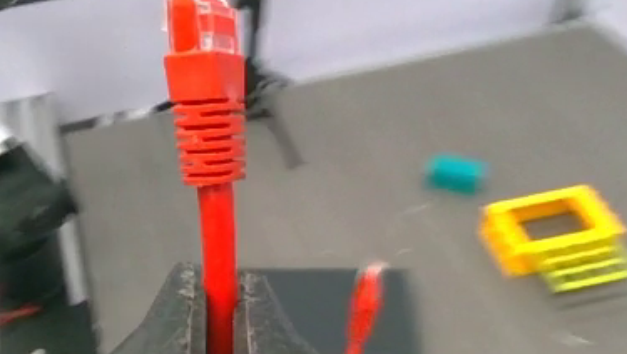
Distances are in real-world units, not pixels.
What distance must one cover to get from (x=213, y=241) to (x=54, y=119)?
77.0 centimetres

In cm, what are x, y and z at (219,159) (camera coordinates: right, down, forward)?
(-1.5, -0.3, 11.3)

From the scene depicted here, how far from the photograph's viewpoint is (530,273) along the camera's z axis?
65.6 centimetres

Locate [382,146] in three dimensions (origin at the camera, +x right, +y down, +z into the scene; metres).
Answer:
(0.071, -0.033, 0.789)

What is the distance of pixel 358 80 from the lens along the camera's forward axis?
879 millimetres

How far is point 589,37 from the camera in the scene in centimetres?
95.1

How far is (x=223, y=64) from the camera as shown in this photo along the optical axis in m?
0.110

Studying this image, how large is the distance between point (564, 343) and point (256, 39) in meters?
0.435

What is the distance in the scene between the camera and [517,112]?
83.4cm

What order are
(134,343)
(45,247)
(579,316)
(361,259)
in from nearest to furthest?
(134,343) → (45,247) → (579,316) → (361,259)

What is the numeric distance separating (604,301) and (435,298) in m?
0.140

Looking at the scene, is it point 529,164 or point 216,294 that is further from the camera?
point 529,164

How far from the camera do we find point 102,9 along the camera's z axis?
2.674ft

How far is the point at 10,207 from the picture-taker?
524mm

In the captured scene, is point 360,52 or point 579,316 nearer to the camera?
point 579,316

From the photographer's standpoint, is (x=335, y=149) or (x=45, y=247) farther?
(x=335, y=149)

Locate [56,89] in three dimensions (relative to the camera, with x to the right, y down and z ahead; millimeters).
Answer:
(-314, -107, 857)

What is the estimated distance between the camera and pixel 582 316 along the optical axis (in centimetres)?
62.2

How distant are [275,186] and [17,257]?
0.890 feet

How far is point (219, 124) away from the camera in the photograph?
0.112m

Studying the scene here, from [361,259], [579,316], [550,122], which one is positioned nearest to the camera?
[579,316]

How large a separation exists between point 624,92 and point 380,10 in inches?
12.11

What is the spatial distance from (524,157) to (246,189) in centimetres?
28.9
